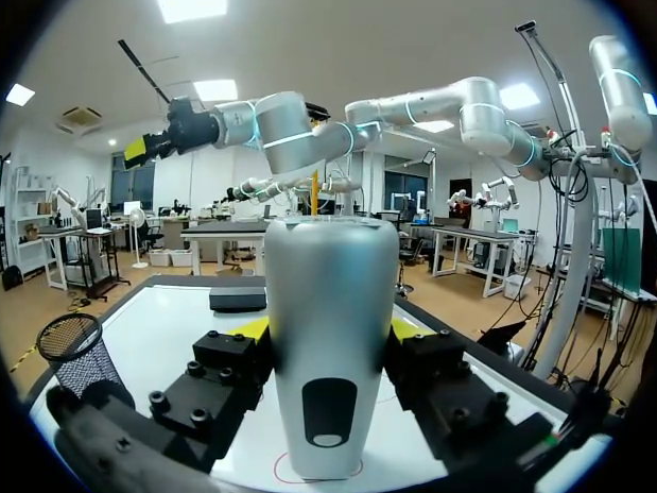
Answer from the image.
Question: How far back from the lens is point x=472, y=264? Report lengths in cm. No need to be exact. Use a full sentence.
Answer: Point x=472, y=264 is at a depth of 339 centimeters.

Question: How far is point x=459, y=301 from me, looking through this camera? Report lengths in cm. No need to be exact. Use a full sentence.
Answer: Along the camera's viewing axis, point x=459, y=301 is 227 centimeters out.

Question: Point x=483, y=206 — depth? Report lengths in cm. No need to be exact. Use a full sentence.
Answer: Along the camera's viewing axis, point x=483, y=206 is 274 centimeters out.

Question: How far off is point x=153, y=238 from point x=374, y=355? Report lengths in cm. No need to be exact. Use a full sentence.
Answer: Measured in 3D, the distance from point x=374, y=355 to point x=153, y=238 is 497 centimeters.

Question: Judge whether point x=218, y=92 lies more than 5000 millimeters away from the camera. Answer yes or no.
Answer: No

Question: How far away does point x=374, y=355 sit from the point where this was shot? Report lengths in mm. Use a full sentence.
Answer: Along the camera's viewing axis, point x=374, y=355 is 85 millimeters out.

